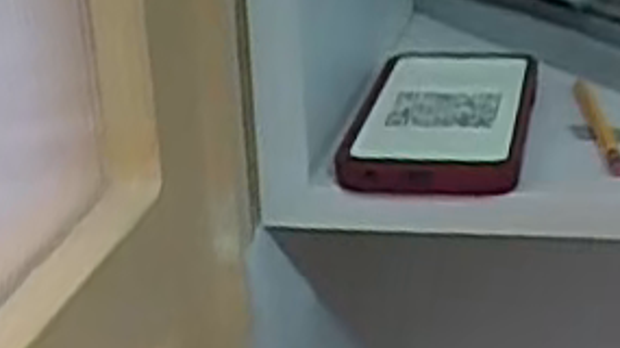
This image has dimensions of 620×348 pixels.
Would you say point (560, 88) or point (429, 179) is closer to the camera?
point (429, 179)

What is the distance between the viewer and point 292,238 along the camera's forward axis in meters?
0.584

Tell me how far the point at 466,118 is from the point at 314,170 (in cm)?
9.8

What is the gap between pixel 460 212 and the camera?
54.5cm

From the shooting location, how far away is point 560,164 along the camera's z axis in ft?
1.875

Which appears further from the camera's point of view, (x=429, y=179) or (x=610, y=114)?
(x=610, y=114)

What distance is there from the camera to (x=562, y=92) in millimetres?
678

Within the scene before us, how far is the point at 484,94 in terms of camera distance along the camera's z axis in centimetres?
63.3

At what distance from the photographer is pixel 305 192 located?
557mm

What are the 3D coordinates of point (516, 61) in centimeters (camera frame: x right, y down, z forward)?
(11.3, -6.2, 69.1)

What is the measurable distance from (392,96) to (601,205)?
0.136 metres

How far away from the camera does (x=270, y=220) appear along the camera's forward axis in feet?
1.853

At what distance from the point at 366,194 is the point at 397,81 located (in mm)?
126

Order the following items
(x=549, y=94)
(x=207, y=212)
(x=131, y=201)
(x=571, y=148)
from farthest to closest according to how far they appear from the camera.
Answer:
1. (x=549, y=94)
2. (x=571, y=148)
3. (x=207, y=212)
4. (x=131, y=201)

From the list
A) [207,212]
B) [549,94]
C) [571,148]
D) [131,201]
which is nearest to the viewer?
[131,201]

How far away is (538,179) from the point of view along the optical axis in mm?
552

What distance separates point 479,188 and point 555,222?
0.036m

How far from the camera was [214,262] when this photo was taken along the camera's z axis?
532 mm

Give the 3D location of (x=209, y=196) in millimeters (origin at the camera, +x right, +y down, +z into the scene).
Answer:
(-40, 9, 515)

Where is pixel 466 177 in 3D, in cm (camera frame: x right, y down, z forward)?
(6.8, 0.1, 54.5)

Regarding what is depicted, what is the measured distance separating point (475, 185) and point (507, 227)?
24 millimetres

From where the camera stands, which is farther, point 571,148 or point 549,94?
point 549,94

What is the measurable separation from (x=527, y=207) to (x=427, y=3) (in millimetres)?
328
